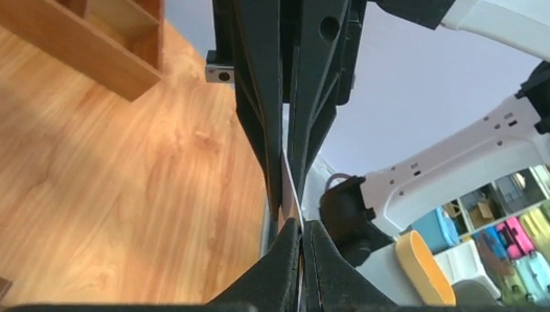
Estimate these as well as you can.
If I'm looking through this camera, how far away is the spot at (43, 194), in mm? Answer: 360mm
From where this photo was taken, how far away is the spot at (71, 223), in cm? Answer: 36.6cm
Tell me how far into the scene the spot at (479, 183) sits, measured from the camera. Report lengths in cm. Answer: 44.0cm
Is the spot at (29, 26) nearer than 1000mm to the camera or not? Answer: yes
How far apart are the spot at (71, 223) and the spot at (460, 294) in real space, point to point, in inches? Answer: 60.2in
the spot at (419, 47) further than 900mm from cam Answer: no
